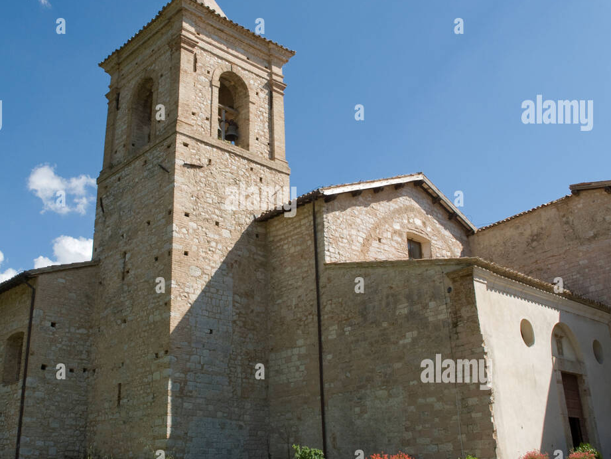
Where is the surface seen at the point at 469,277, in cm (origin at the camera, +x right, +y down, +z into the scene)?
(324, 95, 1248)

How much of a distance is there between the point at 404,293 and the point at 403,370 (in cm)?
164

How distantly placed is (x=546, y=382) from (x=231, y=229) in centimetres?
858

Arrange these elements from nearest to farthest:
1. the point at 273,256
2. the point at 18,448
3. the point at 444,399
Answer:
the point at 444,399 → the point at 18,448 → the point at 273,256

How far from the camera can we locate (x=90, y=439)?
15.5 meters

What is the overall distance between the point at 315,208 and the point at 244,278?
8.95 ft

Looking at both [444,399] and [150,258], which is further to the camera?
[150,258]

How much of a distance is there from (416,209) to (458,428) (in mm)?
8263

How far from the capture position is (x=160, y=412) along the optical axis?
45.4 ft

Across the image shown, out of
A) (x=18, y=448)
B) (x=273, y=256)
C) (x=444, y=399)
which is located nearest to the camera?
(x=444, y=399)

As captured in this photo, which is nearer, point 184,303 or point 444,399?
point 444,399

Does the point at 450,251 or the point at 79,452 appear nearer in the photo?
the point at 79,452

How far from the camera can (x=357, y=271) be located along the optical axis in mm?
14588

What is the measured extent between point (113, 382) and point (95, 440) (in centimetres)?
151

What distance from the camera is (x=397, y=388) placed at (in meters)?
13.0

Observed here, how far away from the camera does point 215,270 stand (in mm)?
15993

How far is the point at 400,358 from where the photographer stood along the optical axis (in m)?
13.2

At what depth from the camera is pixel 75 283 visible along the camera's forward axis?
17.0m

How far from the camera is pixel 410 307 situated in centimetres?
1331

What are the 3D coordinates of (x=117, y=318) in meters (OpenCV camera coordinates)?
(-5.08, 2.40, 16.21)

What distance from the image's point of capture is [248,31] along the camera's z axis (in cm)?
2000

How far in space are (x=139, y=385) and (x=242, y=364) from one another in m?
2.63

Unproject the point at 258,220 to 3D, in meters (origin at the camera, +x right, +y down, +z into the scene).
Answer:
(-1.37, -0.25, 17.73)
